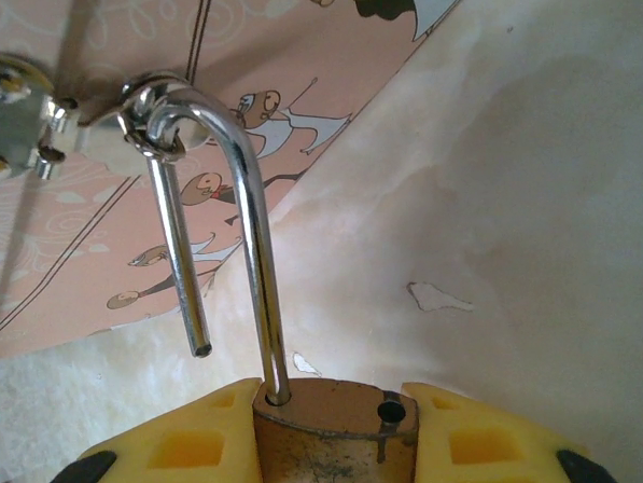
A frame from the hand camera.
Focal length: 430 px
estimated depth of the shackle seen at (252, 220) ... 7 cm
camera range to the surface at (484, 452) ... 7 cm
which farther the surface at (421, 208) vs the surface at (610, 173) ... The surface at (421, 208)
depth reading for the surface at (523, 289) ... 9 cm
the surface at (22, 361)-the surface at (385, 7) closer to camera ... The surface at (385, 7)
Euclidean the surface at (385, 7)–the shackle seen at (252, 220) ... 5 cm
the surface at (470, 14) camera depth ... 9 cm
